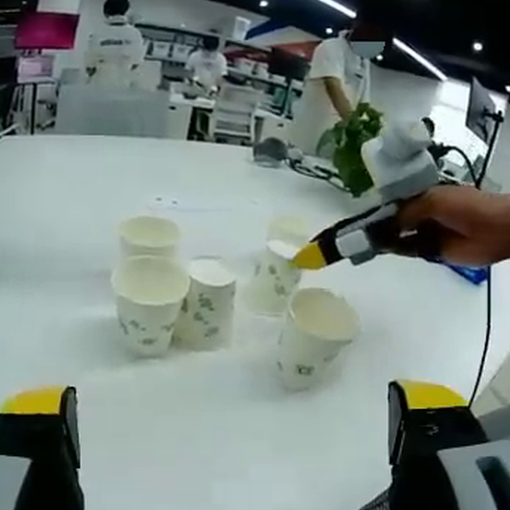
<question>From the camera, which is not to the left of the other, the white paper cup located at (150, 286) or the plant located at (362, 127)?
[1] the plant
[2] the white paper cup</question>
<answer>1</answer>
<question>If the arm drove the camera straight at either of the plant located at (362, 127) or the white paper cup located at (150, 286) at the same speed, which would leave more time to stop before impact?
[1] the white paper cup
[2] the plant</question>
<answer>2</answer>
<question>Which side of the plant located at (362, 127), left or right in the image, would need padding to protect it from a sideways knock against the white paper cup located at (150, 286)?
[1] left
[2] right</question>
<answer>1</answer>
